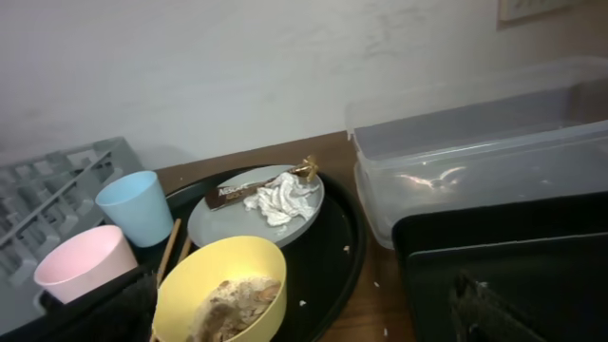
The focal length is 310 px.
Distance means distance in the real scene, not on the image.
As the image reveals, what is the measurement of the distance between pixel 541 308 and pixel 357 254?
0.486 feet

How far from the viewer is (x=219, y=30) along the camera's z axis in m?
0.535

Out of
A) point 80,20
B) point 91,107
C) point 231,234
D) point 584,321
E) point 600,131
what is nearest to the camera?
point 584,321

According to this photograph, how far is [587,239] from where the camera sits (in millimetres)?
281

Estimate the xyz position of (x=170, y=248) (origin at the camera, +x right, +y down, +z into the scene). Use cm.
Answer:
(-16.9, 10.1, 39.7)

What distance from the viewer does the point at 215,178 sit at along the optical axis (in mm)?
510

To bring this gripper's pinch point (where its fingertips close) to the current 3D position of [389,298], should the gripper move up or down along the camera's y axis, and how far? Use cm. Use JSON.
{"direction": "down", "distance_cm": 8.1}

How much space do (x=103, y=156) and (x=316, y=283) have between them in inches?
16.19

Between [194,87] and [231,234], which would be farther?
[194,87]

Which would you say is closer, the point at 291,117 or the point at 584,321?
the point at 584,321

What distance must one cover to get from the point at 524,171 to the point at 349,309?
0.201m

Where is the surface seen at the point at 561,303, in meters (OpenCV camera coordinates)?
(0.201, 0.103, 0.236)

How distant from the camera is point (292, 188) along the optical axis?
1.273ft

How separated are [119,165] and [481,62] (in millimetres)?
668

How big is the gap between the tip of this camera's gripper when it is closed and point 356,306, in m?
0.207

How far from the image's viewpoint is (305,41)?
541mm

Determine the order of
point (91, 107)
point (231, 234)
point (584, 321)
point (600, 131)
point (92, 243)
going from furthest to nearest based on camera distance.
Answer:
1. point (91, 107)
2. point (231, 234)
3. point (92, 243)
4. point (600, 131)
5. point (584, 321)

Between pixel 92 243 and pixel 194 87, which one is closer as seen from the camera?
pixel 92 243

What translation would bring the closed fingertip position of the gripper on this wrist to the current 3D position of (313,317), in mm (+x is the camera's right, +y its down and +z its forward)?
(11, 96, 176)

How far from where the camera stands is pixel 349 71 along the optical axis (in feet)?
1.858

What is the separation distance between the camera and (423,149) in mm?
471

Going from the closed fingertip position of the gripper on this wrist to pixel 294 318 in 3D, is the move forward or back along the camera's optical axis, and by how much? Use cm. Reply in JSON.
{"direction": "forward", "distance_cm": 18.0}

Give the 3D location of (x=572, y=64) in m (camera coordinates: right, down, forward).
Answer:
(0.366, -0.143, 0.413)

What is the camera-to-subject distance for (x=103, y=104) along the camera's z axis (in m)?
0.599

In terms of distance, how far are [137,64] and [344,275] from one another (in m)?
0.524

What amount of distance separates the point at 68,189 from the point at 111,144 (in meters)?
0.175

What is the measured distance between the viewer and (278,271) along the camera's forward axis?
285mm
